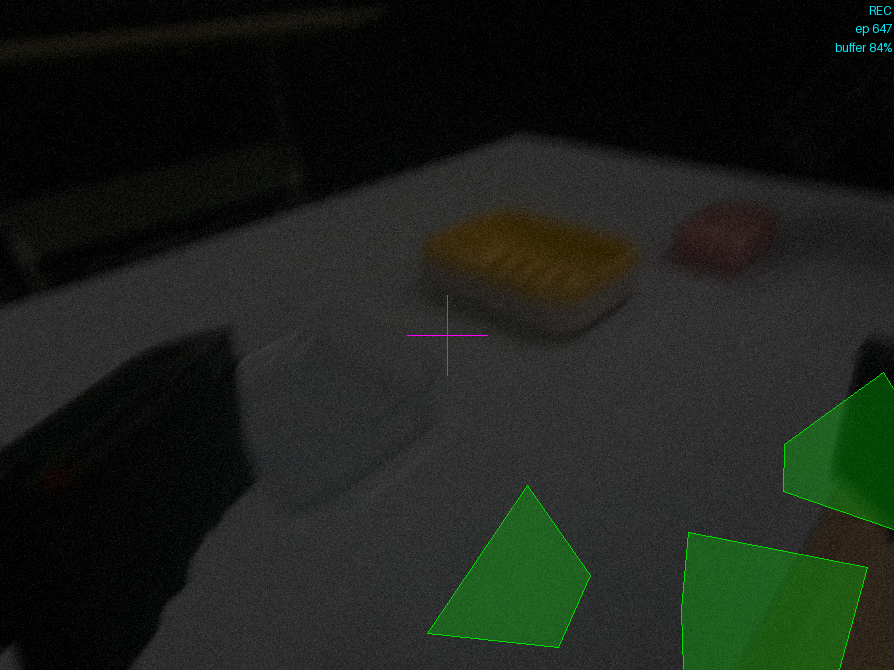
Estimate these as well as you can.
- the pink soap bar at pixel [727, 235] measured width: 3 in
